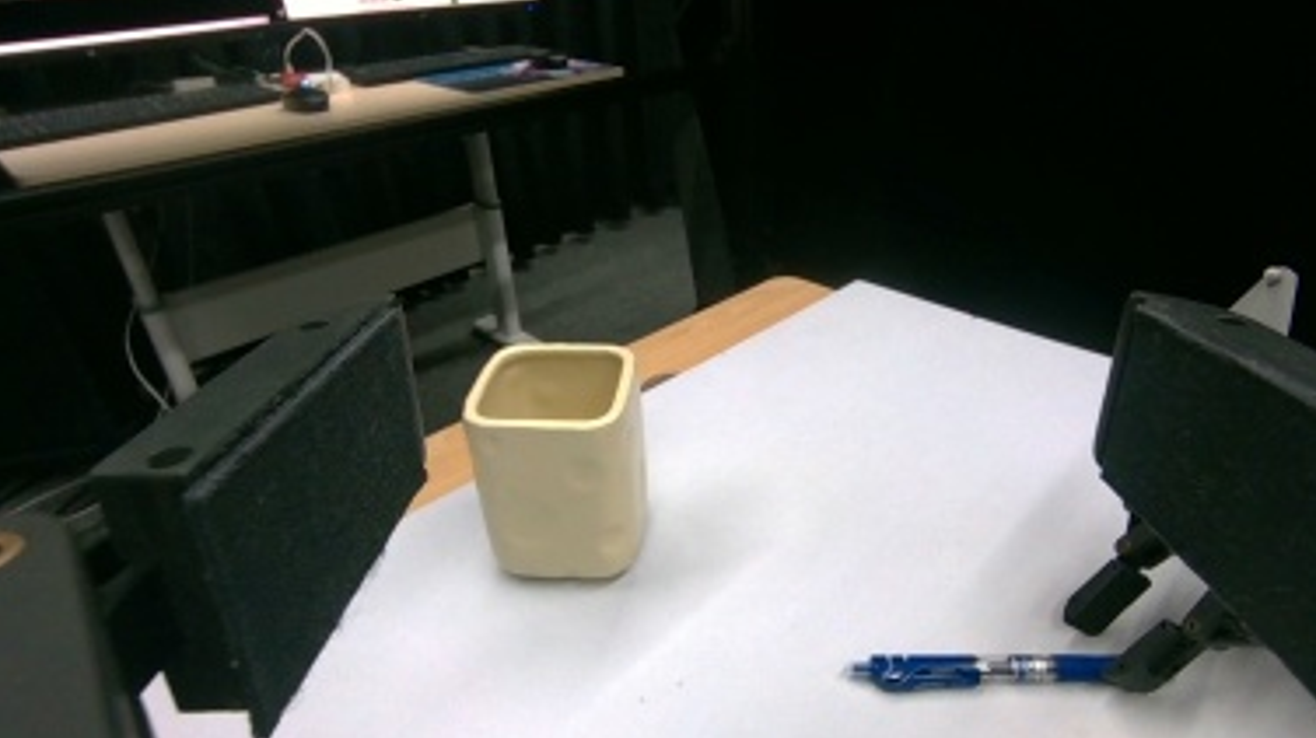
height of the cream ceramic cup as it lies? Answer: 10.8 centimetres
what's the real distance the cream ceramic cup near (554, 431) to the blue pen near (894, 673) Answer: 19.5 centimetres
